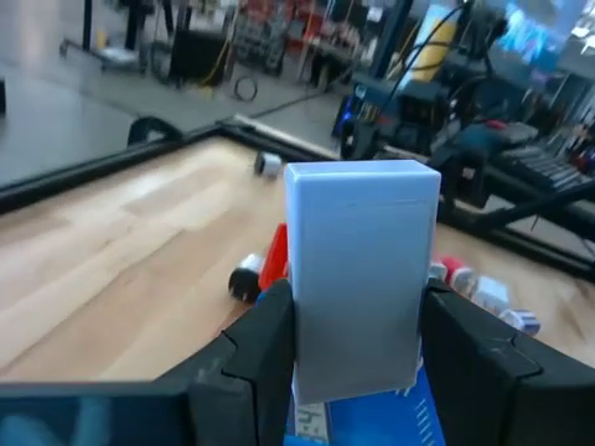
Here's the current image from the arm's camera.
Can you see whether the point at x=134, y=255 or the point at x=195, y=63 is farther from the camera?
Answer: The point at x=195, y=63.
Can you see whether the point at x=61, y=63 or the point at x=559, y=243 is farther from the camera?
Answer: The point at x=61, y=63.
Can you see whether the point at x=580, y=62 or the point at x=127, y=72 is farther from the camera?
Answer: The point at x=127, y=72.
